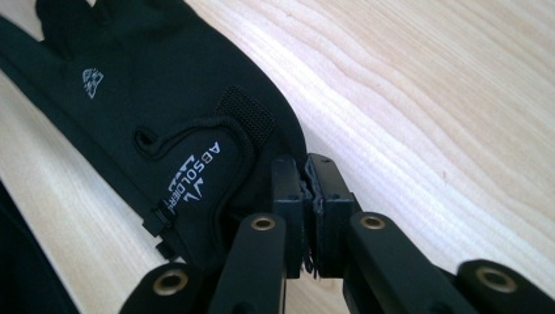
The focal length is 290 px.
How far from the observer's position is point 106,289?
165mm

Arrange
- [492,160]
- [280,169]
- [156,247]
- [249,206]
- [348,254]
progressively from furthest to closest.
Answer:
[492,160], [156,247], [249,206], [280,169], [348,254]

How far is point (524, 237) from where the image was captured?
17.4cm

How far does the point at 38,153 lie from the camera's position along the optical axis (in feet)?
0.63

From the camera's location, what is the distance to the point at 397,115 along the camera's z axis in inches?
7.86

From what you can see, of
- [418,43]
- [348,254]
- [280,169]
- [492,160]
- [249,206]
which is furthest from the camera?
[418,43]

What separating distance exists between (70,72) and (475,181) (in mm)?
277

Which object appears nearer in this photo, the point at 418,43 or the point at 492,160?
the point at 492,160

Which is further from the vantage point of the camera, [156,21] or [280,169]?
[156,21]

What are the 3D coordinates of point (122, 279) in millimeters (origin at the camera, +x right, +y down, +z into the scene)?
(-91, 72, 167)

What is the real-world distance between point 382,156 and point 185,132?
0.415 ft

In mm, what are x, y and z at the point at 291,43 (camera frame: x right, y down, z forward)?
(11, -87, 219)

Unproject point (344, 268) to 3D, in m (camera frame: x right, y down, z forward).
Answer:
(0.018, 0.031, 0.077)

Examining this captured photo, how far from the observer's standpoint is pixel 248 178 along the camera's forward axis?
143 mm

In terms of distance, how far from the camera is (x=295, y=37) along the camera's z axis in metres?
0.22

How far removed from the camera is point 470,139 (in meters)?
0.19

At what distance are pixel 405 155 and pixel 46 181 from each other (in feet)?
0.78

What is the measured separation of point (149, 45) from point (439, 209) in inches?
8.38

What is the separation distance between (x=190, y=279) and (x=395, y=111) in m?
0.19

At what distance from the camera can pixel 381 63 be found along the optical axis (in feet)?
0.70

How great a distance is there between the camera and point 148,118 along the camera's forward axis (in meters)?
0.17

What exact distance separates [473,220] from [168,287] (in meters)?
0.19

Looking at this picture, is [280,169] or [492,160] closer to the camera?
[280,169]
